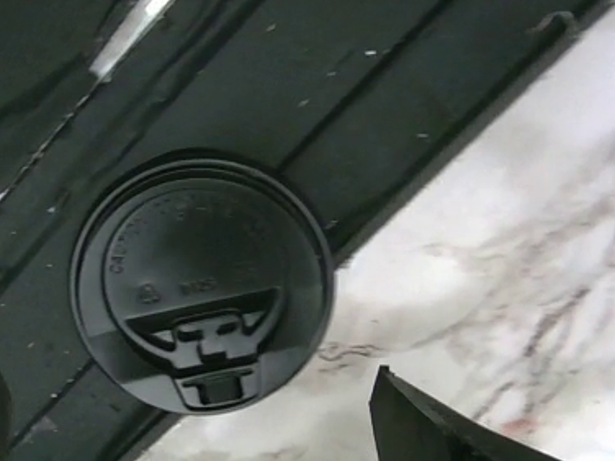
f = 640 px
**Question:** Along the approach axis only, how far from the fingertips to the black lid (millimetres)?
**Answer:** 62 mm

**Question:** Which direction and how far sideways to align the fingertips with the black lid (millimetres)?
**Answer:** Right 3 mm

